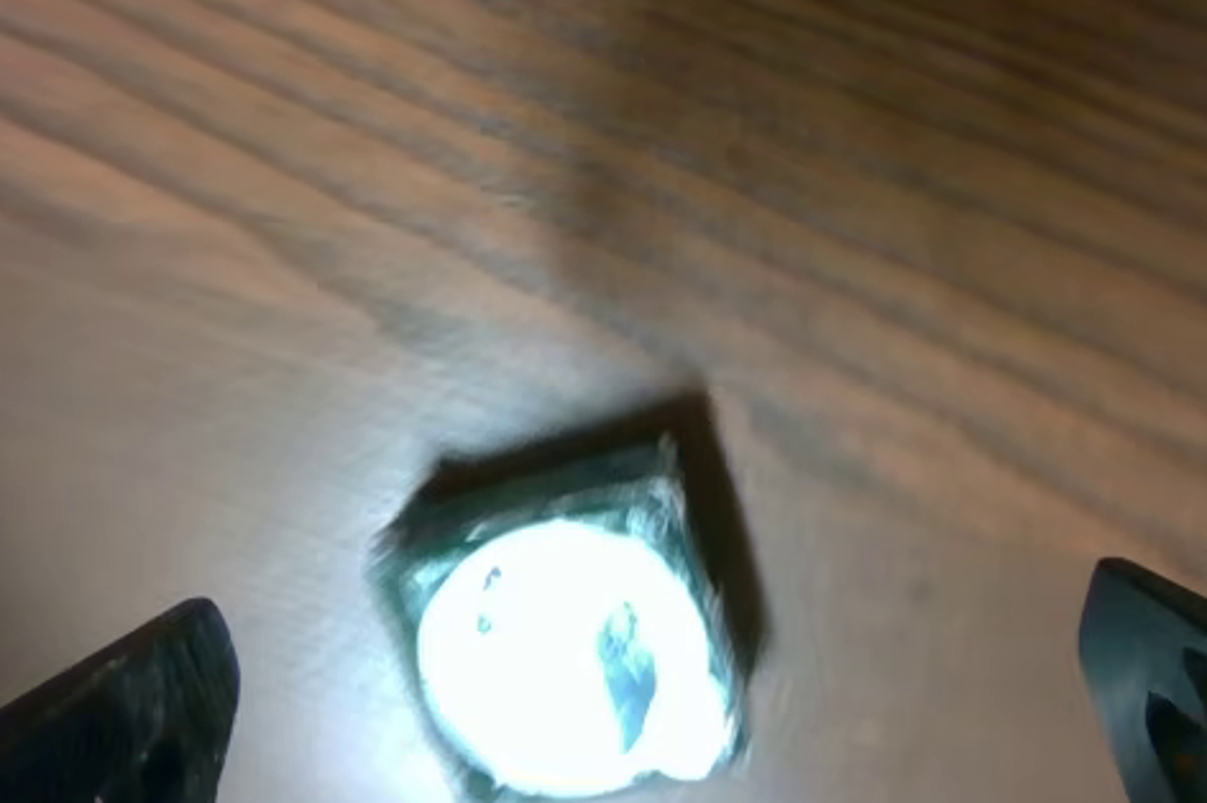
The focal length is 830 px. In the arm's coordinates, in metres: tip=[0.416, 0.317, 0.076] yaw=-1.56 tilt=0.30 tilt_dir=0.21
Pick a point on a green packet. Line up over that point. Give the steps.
Green packet: at (538, 571)
Going straight down, the gripper lands at: (657, 497)
Offset right in the picture ~ -0.022 m
Offset up in the picture ~ -0.015 m
Picture right, in the arm's axes = (cos(yaw), sin(yaw)) = (cos(-1.56), sin(-1.56)) = (0.011, -1.000)
Picture up, in the arm's axes = (-sin(yaw), cos(yaw)) = (1.000, 0.011)
Move = offset right * picture right + offset up * picture up = -0.022 * (0.011, -1.000) + (-0.015) * (1.000, 0.011) = (-0.015, 0.022) m
New position = tip + move = (0.416, 0.317) + (-0.015, 0.022) = (0.401, 0.339) m
Distance to move = sqrt((-0.015)**2 + 0.022**2) = 0.027 m
Lined up before the move (within 0.02 m)? 0.027 >= 0.02, so no
